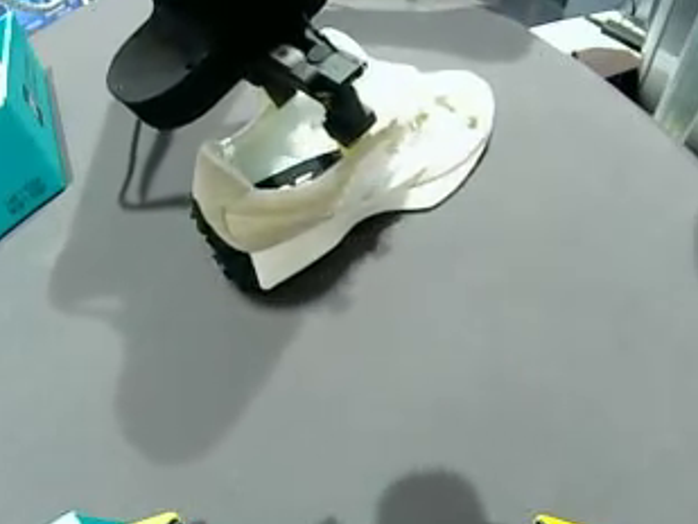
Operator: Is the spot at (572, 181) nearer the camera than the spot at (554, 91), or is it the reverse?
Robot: The spot at (572, 181).
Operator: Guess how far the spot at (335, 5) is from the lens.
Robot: 24.9 inches.
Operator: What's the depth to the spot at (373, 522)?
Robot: 10.8 inches.
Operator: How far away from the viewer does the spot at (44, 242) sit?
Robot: 17.1 inches.
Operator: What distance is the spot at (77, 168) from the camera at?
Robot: 19.3 inches.
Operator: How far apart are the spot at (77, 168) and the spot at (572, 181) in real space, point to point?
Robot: 20.9 inches.
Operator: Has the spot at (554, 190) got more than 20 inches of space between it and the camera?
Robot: No.
